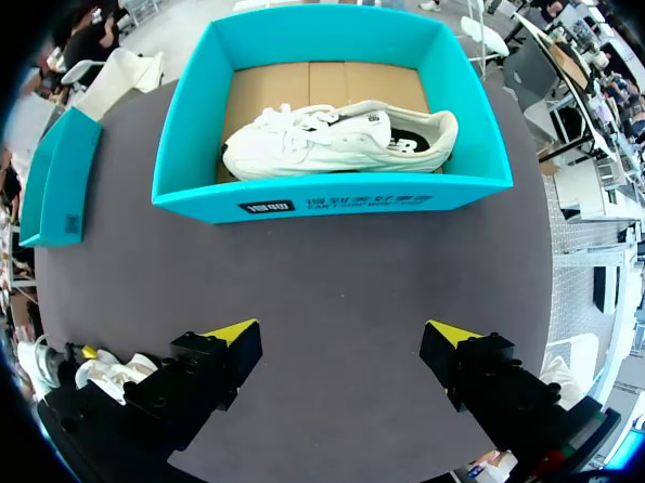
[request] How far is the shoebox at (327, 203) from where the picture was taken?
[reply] 23.9cm
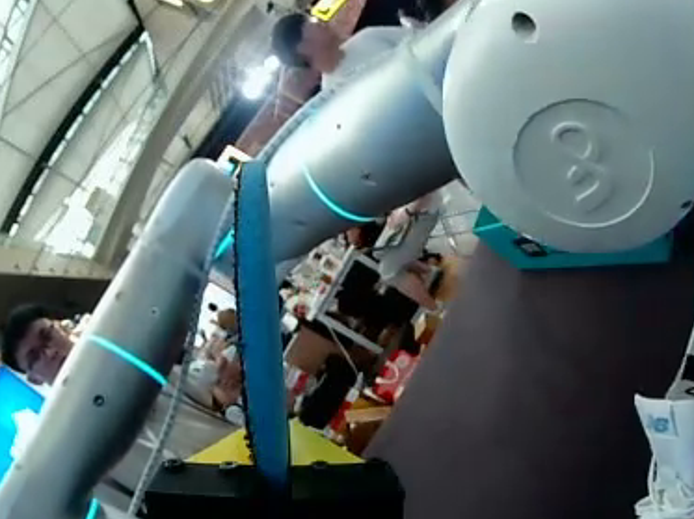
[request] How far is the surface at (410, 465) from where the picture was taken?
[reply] 68.9cm
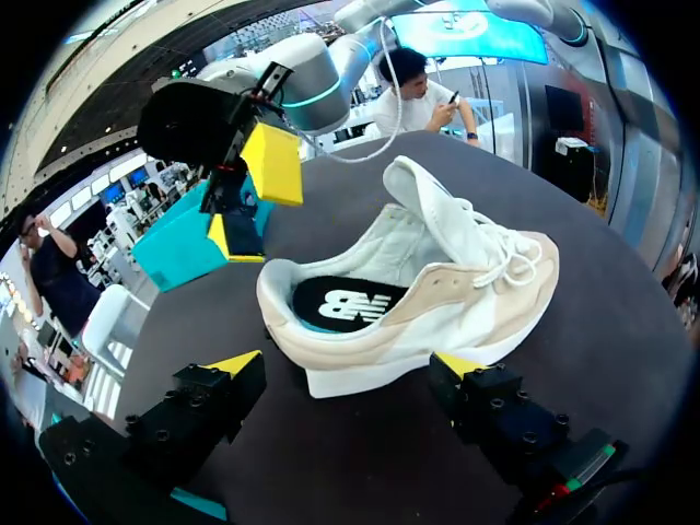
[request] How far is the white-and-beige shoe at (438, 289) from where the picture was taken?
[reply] 12.3cm
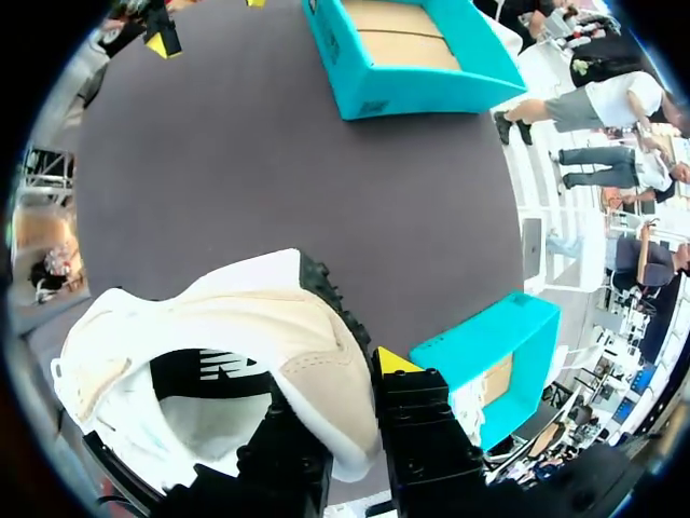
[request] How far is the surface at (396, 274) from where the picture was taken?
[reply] 36.5cm
